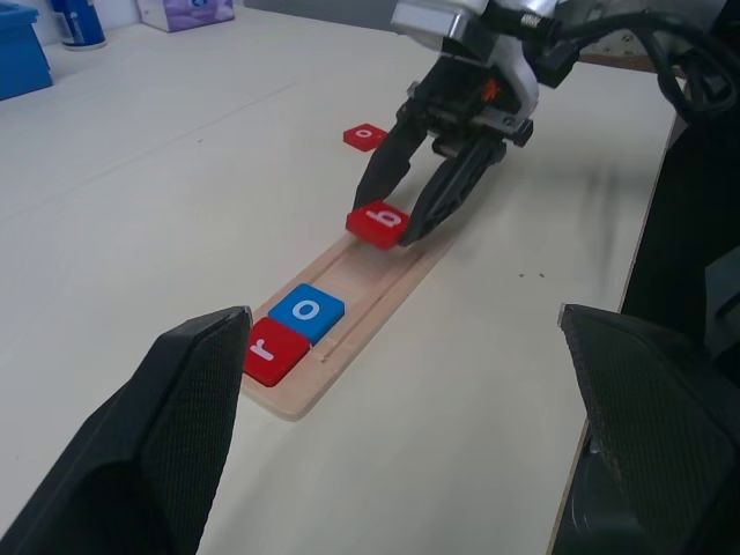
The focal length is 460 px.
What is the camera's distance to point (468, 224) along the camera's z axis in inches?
13.17

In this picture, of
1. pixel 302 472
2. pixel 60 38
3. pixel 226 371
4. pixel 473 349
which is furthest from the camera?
pixel 60 38

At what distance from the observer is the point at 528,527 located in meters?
0.181

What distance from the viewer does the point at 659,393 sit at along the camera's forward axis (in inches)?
2.77

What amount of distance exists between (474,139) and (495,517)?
0.656 ft

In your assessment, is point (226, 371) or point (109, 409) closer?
point (109, 409)

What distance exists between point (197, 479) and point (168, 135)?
462 mm

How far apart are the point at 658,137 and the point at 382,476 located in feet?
1.422

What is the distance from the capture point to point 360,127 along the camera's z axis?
0.456 metres

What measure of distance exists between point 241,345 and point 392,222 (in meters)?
0.194

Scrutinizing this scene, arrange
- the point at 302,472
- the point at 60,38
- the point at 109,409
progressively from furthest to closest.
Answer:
the point at 60,38, the point at 302,472, the point at 109,409

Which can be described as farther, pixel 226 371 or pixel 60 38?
pixel 60 38

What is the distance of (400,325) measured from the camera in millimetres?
262

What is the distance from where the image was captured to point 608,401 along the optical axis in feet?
0.277

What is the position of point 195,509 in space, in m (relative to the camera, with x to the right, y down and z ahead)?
(-0.027, 0.038, 0.072)

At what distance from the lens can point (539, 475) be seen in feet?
0.646

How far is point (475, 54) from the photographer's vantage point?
9.05 inches

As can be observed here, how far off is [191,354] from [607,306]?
0.263 m

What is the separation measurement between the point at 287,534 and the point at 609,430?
0.139 m

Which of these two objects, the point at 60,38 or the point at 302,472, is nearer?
the point at 302,472

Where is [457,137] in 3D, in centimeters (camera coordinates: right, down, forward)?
(5.3, -8.3, 28.5)

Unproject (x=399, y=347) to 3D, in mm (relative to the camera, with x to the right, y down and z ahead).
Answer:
(16, 41, 250)

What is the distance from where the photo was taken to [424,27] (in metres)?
0.211
